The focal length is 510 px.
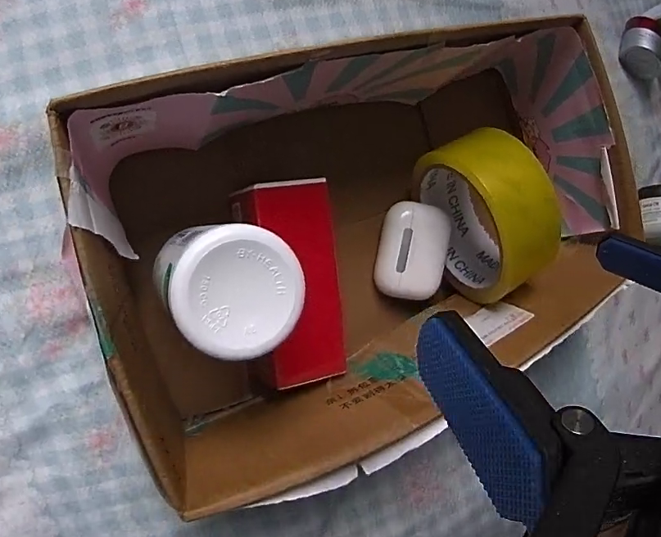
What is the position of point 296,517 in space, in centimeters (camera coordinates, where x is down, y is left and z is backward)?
(16.6, 1.3, -30.5)

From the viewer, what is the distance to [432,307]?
0.317 meters

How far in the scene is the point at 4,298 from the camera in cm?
22.9

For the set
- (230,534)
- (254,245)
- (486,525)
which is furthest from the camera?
(486,525)

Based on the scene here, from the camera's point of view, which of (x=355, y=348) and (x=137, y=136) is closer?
(x=137, y=136)

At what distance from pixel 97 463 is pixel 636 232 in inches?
14.35

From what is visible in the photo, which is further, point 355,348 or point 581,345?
point 581,345

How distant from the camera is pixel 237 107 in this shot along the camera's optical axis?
0.215 metres

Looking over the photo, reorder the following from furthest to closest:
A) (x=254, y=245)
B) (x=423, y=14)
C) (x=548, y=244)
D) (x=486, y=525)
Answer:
(x=486, y=525), (x=423, y=14), (x=548, y=244), (x=254, y=245)

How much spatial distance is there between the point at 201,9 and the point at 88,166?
0.449ft

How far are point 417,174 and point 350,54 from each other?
112mm

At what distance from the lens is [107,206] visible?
0.209 metres

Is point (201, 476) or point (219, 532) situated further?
point (219, 532)

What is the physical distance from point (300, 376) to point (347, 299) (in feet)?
0.227

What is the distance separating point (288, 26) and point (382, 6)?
0.243 feet

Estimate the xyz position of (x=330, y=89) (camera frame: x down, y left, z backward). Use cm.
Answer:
(-9.2, -0.2, -25.1)

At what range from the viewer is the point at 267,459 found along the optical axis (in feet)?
0.708

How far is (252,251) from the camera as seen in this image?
0.175 m

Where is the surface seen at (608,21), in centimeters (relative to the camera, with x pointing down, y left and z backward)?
(-22.9, -30.7, -42.4)

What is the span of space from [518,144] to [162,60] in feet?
0.674

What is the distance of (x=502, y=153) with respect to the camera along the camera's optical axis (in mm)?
256

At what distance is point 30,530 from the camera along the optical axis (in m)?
0.240

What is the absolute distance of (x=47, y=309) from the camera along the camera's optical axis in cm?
24.0
